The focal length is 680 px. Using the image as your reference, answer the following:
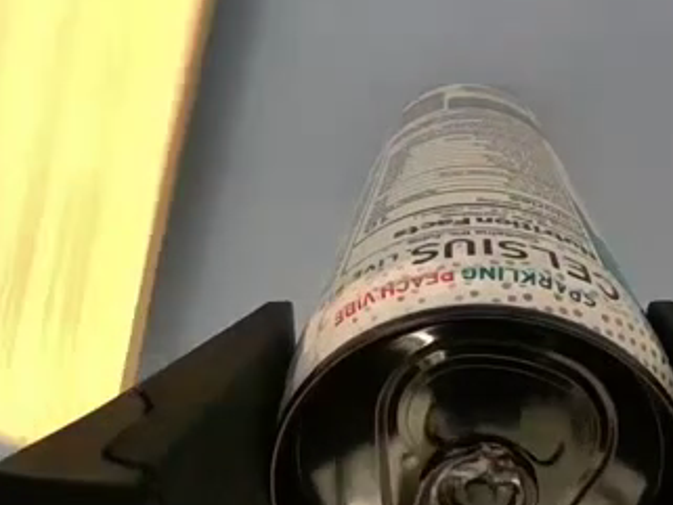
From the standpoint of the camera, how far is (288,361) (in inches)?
3.80

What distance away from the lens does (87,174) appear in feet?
0.72

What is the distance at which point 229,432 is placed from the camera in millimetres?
78

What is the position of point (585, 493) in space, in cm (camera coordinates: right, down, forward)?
(3.3, 3.1, 8.7)

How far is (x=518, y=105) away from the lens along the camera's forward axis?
23.2 centimetres

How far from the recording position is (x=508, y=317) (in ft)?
0.26

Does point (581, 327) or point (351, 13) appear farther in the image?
point (351, 13)

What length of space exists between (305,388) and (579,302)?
0.118ft

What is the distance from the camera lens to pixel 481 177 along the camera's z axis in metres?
0.12

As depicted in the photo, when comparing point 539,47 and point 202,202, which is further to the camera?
point 202,202

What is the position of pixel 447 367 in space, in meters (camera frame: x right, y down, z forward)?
(0.014, 0.014, 0.083)

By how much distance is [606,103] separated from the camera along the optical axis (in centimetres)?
23.8

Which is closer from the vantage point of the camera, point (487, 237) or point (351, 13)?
point (487, 237)

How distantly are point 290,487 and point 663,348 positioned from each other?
0.178 feet

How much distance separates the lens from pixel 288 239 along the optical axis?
0.26 metres

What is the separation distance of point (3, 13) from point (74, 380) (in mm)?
118

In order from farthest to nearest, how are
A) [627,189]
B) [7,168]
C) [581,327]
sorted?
[627,189]
[7,168]
[581,327]

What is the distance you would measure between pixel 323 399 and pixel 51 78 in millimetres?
170

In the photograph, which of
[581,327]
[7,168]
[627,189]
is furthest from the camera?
[627,189]

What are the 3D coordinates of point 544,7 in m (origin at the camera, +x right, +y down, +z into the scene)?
(0.075, -0.088, 0.233)

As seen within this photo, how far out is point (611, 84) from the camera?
236 mm

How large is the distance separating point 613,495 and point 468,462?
0.02 meters
